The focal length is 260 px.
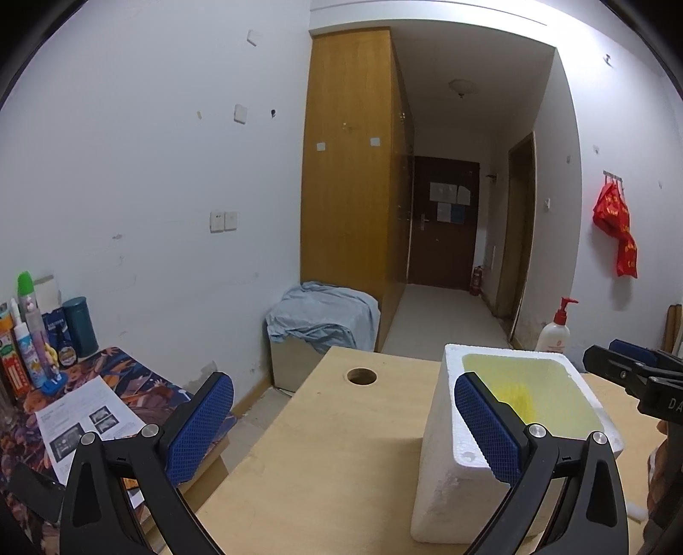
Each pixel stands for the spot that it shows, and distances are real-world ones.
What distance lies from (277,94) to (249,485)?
1704 mm

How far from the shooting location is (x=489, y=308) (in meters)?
3.13

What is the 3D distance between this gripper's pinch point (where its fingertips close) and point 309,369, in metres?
1.36

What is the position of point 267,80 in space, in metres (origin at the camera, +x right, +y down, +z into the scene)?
(-0.420, -1.197, 1.033)

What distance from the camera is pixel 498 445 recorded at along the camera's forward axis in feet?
0.22

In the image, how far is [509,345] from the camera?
2.17 m

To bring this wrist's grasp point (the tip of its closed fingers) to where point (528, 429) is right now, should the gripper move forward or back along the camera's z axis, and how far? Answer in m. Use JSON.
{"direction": "back", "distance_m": 0.068}

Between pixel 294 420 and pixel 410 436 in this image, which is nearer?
pixel 410 436

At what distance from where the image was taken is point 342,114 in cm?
144.8

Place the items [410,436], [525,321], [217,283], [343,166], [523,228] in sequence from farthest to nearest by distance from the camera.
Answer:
[523,228]
[525,321]
[343,166]
[217,283]
[410,436]

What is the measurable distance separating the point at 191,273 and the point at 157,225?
25.3cm

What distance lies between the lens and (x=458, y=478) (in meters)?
0.14

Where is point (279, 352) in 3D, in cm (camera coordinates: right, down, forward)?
(-36.2, 31.1, 144.1)

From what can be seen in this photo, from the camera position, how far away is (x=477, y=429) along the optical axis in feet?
0.27

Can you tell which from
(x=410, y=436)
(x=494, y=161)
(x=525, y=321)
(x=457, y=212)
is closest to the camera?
(x=410, y=436)

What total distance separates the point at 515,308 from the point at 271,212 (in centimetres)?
267.4

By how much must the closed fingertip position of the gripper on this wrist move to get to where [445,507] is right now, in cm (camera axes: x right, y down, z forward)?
(8.3, 13.4, 1.9)

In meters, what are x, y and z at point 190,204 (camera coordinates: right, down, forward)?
(-0.587, -0.358, 0.844)

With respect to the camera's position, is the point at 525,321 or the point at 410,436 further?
the point at 525,321

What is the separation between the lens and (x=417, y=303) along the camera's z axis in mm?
3269

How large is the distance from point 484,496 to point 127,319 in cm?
95.7

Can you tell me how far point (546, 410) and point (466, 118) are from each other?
3854mm

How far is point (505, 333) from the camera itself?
2421mm

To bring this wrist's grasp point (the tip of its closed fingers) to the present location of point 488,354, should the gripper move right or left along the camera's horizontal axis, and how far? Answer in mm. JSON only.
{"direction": "right", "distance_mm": 169}

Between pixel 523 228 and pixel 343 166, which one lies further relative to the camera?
pixel 523 228

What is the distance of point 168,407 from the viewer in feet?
1.17

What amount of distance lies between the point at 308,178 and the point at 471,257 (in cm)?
310.5
